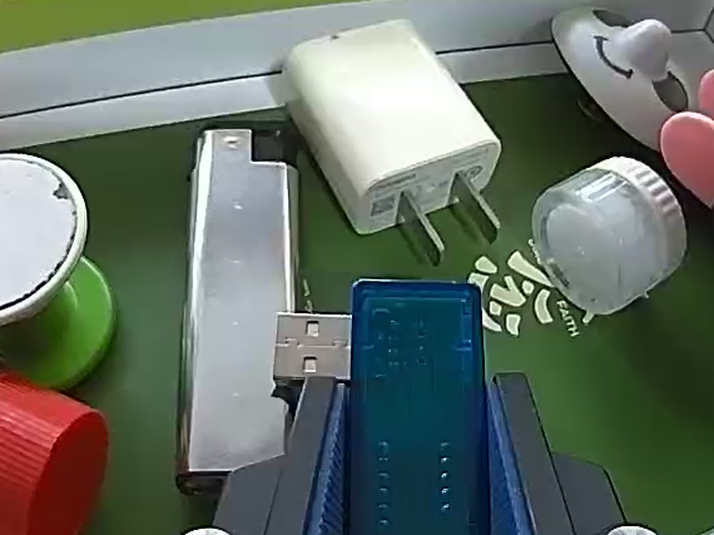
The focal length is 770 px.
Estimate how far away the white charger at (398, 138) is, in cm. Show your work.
Actual size ≈ 3.3 cm
Edge pixels: (326, 177), (469, 101)
Size in the image = √((469 - 326)² + (177 - 101)²) = 162 px
Distance = focal length · actual size / size in the image = 770 · 3.3 / 162 = 15.7 cm
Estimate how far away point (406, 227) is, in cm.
16.0
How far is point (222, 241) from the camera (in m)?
0.141
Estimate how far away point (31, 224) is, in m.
0.113
